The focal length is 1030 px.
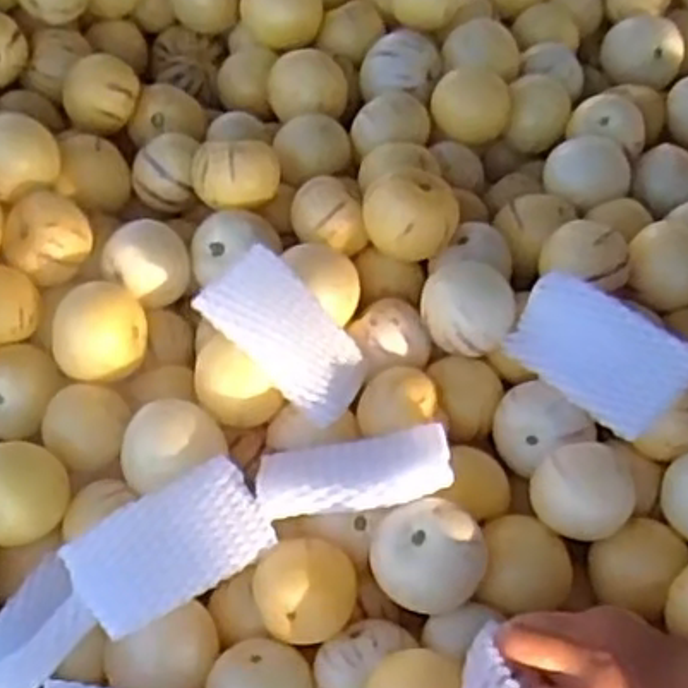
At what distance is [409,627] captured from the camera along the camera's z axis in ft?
1.777

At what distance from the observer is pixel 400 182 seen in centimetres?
62.2

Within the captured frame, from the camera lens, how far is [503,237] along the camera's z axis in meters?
0.649

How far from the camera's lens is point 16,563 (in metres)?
0.565

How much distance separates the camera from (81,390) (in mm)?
593

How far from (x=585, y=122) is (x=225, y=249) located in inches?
10.99

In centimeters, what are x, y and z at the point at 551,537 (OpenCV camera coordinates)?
(11.4, 10.8, 56.2)

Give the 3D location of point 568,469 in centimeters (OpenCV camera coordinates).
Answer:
(12.1, 6.8, 55.3)

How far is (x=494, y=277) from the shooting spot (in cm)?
61.6

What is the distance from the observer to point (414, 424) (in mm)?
573

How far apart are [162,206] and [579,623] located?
38.2 cm

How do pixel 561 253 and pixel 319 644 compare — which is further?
pixel 561 253

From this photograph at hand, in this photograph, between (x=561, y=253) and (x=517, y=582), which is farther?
(x=561, y=253)

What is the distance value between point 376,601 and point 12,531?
200 millimetres

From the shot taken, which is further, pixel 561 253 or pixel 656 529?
pixel 561 253

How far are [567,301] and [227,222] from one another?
0.213m

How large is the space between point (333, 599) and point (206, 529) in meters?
0.076

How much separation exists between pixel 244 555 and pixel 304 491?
0.046 metres

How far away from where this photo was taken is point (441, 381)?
2.015ft

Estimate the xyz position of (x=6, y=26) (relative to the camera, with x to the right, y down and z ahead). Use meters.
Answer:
(-0.232, -0.217, 0.717)

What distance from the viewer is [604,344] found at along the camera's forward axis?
0.571 m
